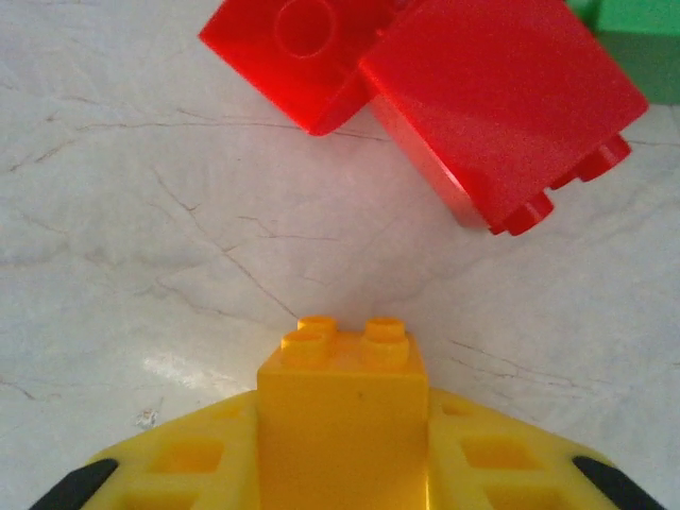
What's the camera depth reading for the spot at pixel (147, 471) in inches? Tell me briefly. About 2.4 inches.
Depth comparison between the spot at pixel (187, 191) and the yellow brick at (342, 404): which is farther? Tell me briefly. the spot at pixel (187, 191)
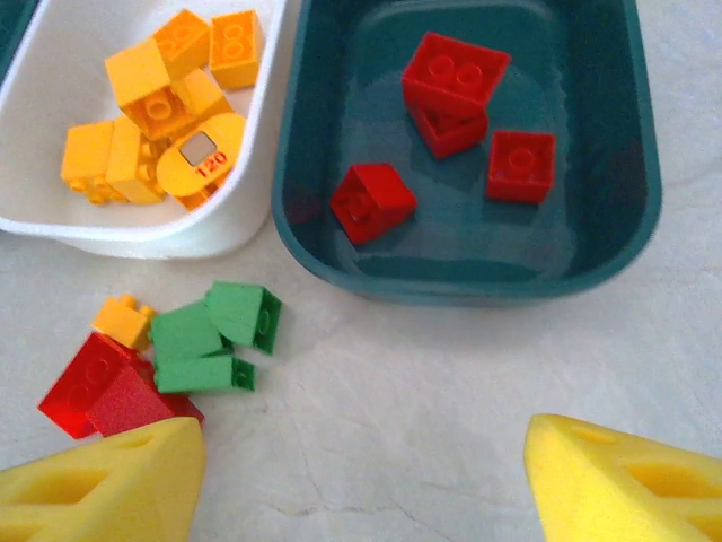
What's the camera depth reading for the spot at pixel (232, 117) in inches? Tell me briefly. About 10.3 inches.
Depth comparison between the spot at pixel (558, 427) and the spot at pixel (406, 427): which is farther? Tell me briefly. the spot at pixel (406, 427)
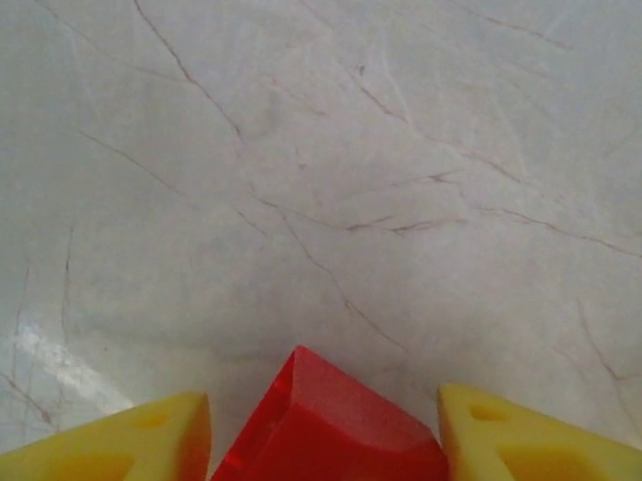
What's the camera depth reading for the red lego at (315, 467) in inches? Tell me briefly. About 2.7 inches.
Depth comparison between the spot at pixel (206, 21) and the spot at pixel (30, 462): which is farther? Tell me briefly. the spot at pixel (206, 21)
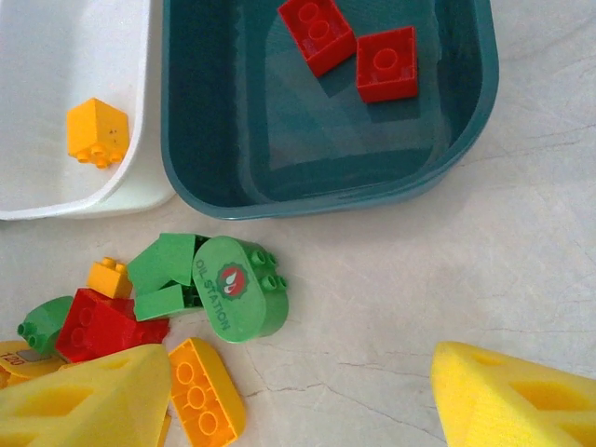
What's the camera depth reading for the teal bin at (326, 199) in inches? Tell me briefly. About 6.2 inches.
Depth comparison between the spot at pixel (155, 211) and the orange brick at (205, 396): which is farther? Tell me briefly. the spot at pixel (155, 211)
